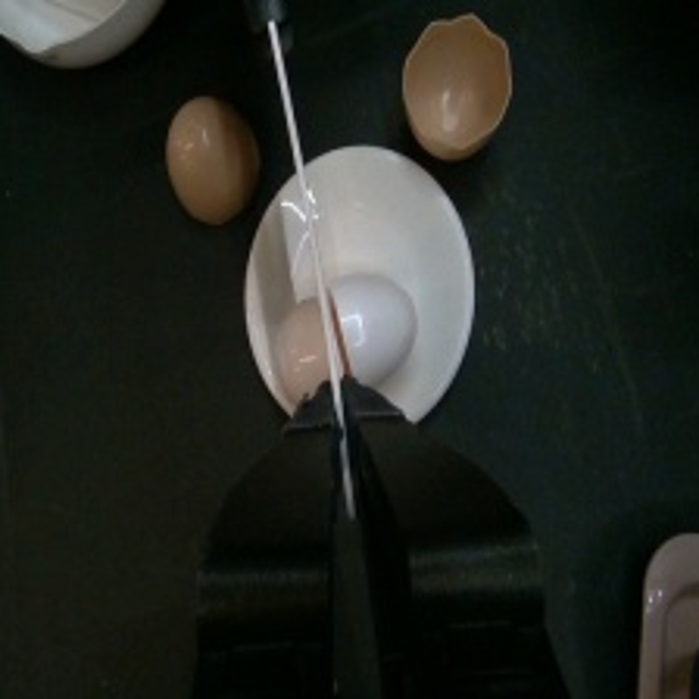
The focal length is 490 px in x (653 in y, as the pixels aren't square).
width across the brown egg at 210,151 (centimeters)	4
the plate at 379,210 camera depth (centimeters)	22
